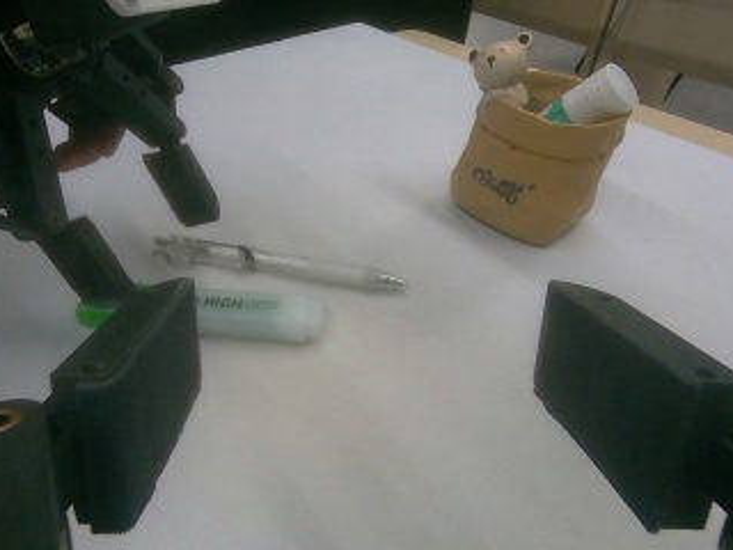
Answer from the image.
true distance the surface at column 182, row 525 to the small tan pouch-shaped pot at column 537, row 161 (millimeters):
237
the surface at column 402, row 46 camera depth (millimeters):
568
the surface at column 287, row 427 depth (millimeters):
203
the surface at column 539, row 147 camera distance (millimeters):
266
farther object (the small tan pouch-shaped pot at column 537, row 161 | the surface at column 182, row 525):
small tan pouch-shaped pot at column 537, row 161
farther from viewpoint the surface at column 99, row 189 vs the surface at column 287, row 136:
surface at column 287, row 136
